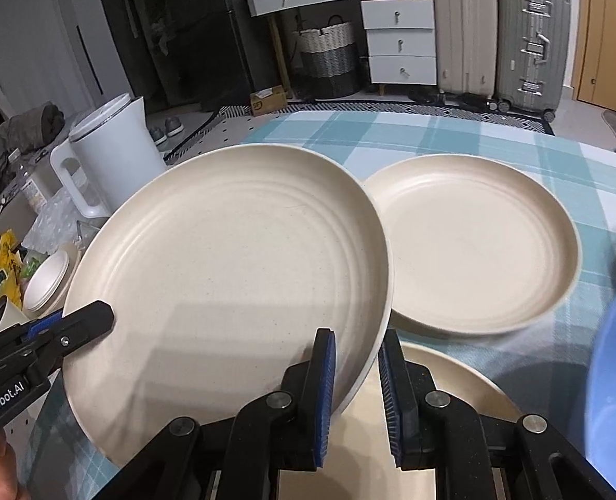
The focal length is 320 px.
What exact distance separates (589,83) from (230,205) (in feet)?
8.357

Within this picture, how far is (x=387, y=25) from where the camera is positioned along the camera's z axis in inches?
54.36

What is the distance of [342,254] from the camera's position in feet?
0.519

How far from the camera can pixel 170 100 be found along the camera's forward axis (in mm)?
2515

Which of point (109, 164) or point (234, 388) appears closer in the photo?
point (234, 388)

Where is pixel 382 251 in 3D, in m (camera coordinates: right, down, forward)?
(0.033, 0.000, 0.138)

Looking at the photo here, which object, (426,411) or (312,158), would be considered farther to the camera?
(312,158)

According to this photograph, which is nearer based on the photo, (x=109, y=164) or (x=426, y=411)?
(x=426, y=411)

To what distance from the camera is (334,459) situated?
0.530 feet

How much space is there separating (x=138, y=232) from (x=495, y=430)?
0.731 feet

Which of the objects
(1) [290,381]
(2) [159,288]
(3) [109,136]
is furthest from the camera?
(3) [109,136]

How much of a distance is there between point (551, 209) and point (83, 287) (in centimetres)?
38.1

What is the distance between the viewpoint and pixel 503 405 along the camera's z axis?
13.9 cm

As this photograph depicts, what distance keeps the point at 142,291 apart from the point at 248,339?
0.080m

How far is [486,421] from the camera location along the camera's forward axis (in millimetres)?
63

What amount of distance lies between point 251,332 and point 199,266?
0.182 feet

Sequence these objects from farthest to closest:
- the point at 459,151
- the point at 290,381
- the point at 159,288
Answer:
the point at 459,151, the point at 159,288, the point at 290,381

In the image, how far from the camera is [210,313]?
15.9cm

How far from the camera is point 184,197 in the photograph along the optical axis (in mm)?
209

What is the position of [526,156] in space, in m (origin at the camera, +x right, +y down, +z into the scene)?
(0.274, -0.124, 0.323)

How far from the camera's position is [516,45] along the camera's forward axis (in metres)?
1.110

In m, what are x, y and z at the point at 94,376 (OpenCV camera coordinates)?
(-0.125, 0.069, 0.140)
